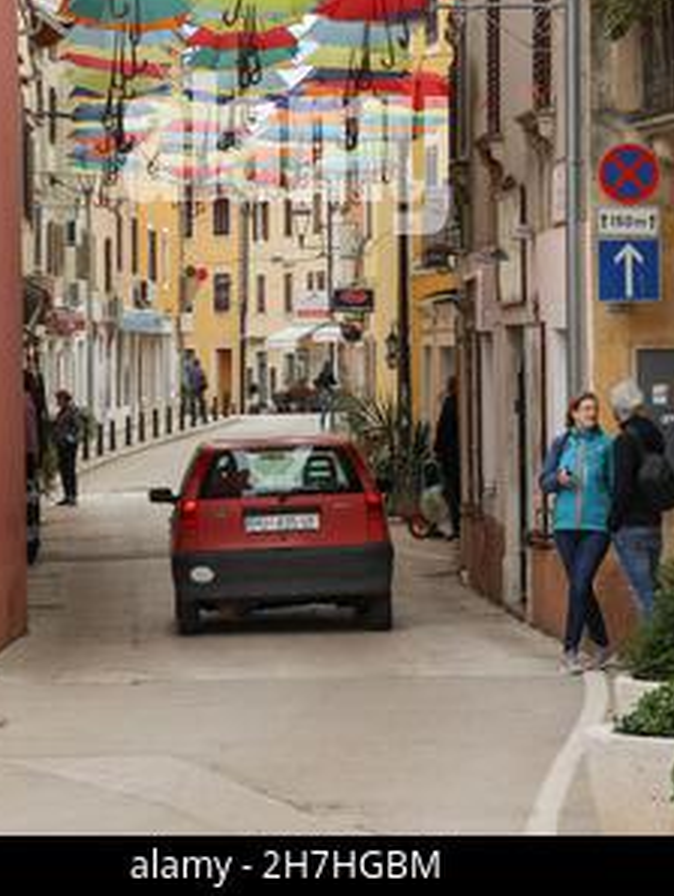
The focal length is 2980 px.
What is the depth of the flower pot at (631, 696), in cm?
1247.3
